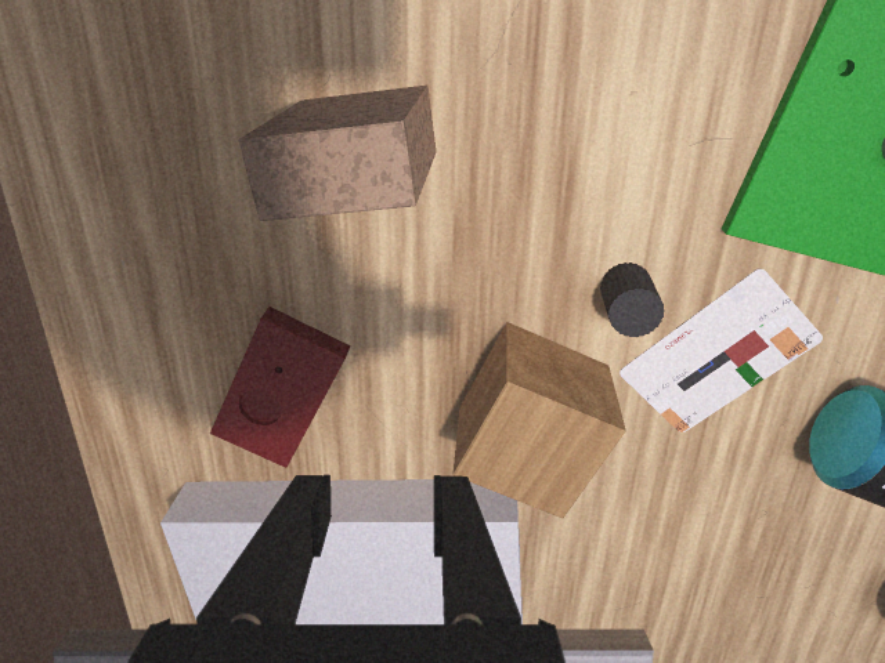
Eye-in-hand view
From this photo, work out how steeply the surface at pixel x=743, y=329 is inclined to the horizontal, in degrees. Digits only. 0
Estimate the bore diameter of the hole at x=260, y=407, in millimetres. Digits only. 24
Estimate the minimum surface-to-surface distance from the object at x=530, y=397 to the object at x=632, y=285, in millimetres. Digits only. 30
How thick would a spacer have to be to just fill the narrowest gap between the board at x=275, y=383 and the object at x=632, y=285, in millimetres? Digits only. 132
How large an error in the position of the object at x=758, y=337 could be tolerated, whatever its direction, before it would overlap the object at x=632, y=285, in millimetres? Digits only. 23
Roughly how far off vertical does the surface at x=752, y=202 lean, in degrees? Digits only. 90
